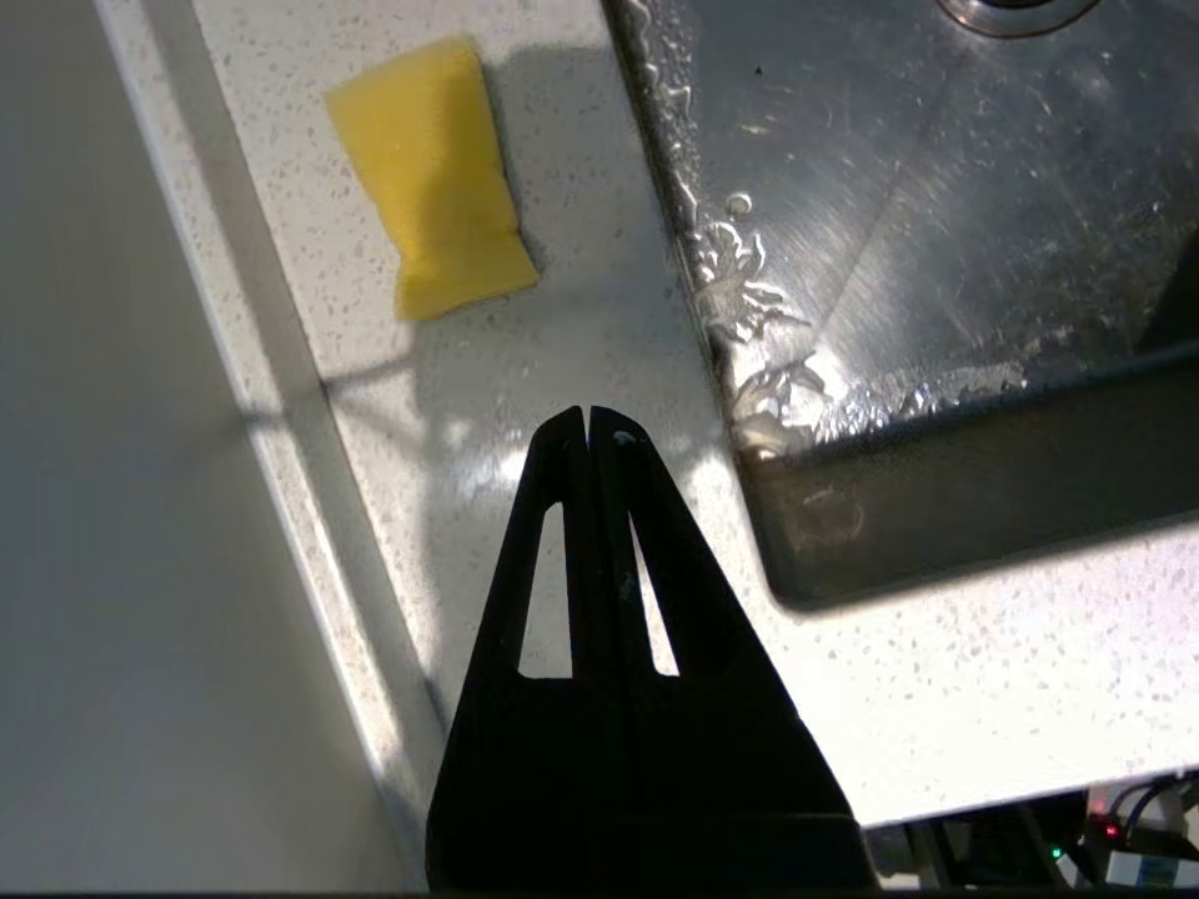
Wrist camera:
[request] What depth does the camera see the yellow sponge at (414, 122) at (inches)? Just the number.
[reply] 12.0
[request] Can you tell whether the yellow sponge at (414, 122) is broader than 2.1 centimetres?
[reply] Yep
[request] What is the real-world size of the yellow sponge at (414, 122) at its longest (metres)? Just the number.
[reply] 0.096
